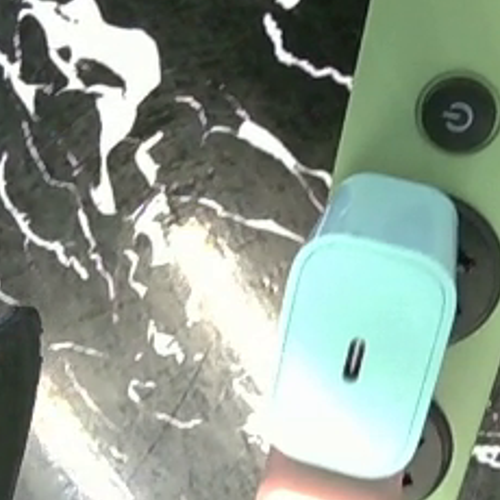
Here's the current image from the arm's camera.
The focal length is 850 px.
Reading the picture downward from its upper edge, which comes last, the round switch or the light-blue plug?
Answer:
the light-blue plug
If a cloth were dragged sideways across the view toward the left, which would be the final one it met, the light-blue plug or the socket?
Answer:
the light-blue plug
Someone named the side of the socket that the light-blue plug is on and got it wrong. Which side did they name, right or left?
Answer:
right
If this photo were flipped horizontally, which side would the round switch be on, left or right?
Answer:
left
